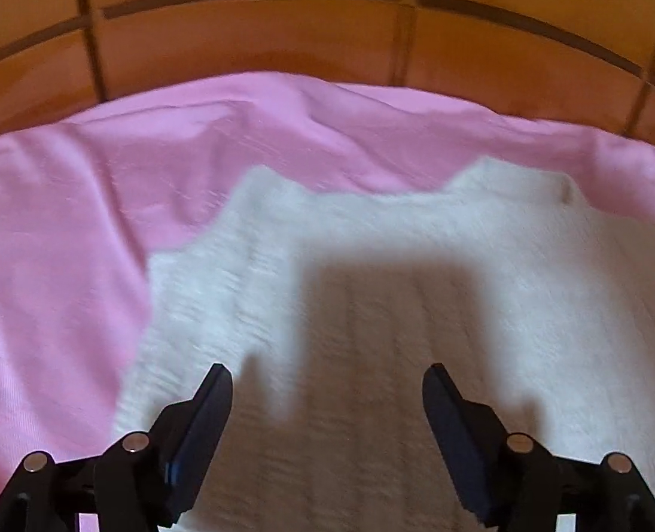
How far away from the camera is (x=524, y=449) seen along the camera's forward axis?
0.069m

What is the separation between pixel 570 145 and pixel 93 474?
1.682ft

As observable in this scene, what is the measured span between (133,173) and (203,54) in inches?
8.09

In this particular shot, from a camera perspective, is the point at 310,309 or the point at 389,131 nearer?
the point at 310,309

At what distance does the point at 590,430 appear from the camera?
0.421 ft

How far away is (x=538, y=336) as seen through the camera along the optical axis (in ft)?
0.542

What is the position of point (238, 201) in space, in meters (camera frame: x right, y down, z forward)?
(-0.055, -0.040, 0.219)

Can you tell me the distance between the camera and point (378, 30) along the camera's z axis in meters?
0.359

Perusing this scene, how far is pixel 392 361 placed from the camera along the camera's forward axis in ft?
0.516

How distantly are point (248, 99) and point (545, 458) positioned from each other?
15.12 inches

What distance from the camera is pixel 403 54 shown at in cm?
38.0

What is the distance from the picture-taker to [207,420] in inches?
3.59

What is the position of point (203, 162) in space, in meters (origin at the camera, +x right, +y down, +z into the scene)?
(-0.103, -0.087, 0.285)

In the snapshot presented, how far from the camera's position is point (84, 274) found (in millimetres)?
206

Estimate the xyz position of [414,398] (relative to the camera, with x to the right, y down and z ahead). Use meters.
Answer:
(0.037, 0.056, 0.146)

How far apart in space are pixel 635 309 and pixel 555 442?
0.123 meters

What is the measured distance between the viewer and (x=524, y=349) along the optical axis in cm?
16.0

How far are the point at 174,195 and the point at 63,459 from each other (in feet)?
0.650

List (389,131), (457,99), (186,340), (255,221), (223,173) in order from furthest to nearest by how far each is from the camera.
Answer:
(457,99)
(389,131)
(223,173)
(255,221)
(186,340)

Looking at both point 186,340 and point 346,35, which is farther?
point 346,35

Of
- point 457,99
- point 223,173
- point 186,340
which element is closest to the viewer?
point 186,340

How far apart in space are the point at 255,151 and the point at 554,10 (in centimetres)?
40.7

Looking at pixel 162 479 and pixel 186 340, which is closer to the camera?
pixel 162 479
